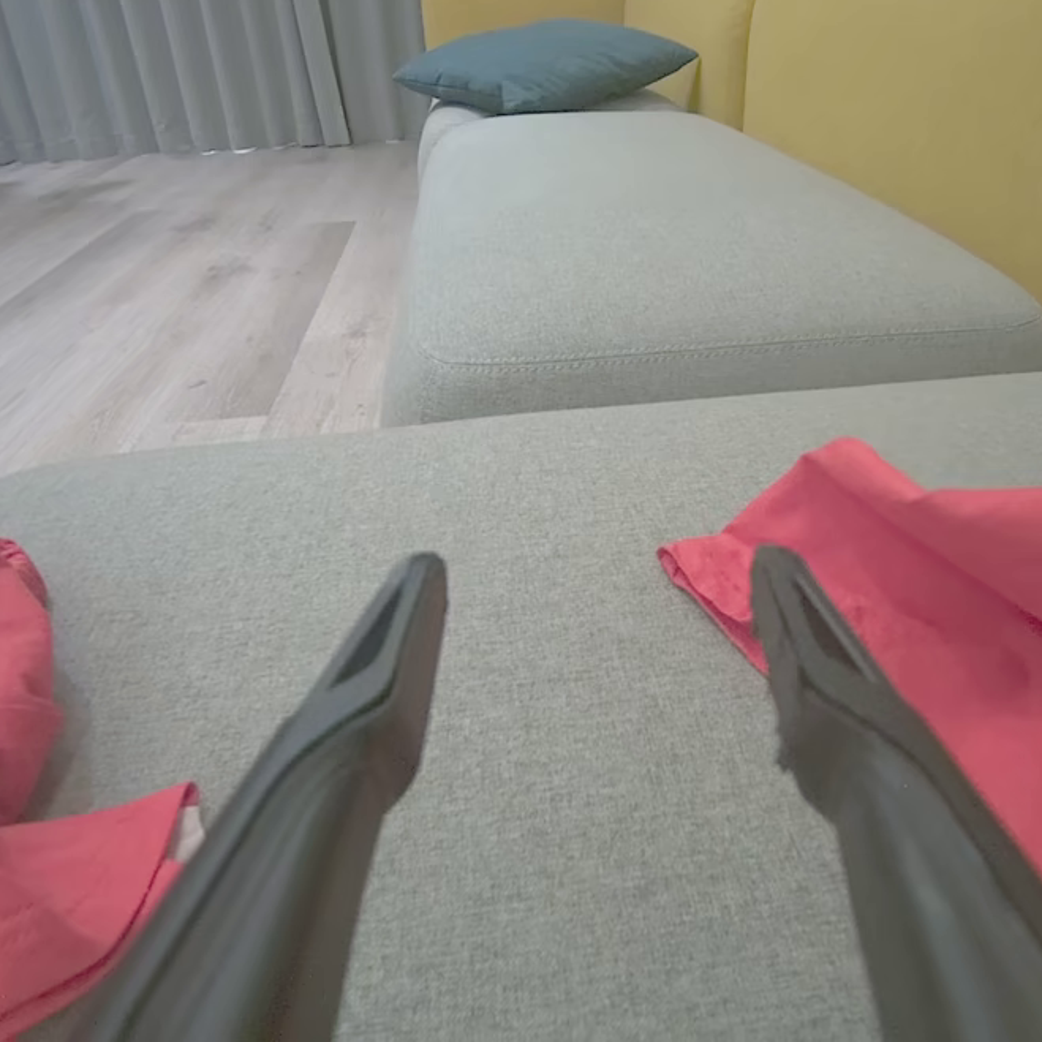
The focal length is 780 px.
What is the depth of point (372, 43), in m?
3.221
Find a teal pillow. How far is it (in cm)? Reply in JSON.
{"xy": [563, 64], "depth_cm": 151.5}
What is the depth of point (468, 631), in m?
0.263
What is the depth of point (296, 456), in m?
0.390
